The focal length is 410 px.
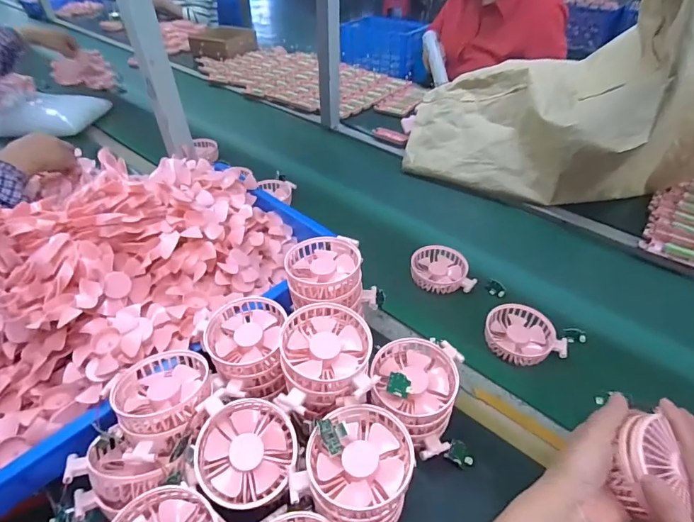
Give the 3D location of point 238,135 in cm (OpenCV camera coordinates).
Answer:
(-28.7, -33.2, 107.1)

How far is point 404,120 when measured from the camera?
1.075 meters

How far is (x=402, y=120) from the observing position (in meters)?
1.082

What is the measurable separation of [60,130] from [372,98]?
32.87 inches

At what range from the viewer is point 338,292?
467mm

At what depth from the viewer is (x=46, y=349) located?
47.4 cm

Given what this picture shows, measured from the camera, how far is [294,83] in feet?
4.256

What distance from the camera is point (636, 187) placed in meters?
0.822

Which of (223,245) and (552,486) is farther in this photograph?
(223,245)

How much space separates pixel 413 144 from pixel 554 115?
0.939ft

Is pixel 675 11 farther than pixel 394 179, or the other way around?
pixel 394 179

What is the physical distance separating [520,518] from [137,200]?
1.770ft

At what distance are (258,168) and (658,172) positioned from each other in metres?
0.854

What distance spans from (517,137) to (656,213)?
0.994 feet

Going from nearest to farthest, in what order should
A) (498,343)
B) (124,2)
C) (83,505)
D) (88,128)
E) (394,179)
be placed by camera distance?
(83,505)
(498,343)
(124,2)
(394,179)
(88,128)

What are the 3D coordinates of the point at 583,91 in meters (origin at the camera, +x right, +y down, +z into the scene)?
(0.493, -0.353, 0.843)

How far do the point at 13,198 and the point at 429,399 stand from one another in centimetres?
75.1

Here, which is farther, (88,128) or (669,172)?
(88,128)

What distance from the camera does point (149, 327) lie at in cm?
47.9

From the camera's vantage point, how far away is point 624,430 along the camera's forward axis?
358mm

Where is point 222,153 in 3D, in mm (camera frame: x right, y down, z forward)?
(-311, -267, 1008)

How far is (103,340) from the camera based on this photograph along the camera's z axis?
464mm

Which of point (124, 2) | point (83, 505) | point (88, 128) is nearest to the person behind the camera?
point (83, 505)
